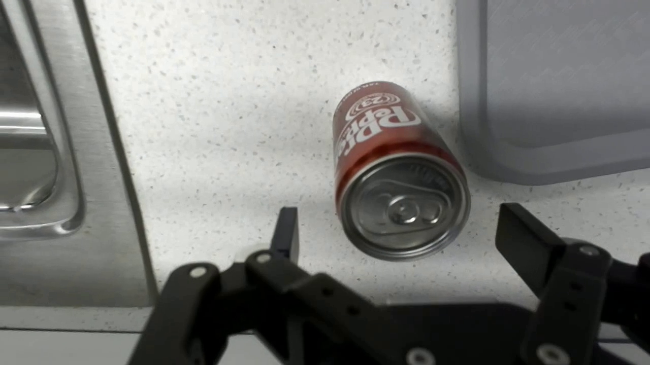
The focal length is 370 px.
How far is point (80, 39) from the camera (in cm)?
21.7
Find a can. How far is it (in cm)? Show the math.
Pixel: (400, 181)
Edges: (335, 193), (448, 149)
Apparent span = √((448 − 335)² + (193 − 149)²) = 121 px
Physical span ≈ 4.9 cm
Depth = focal length × physical span ÷ apparent span = 370 × 4.9 ÷ 121 = 15.0 cm
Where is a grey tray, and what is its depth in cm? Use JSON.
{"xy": [554, 55], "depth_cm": 22.0}
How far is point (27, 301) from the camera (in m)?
0.33
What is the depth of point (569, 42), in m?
0.22
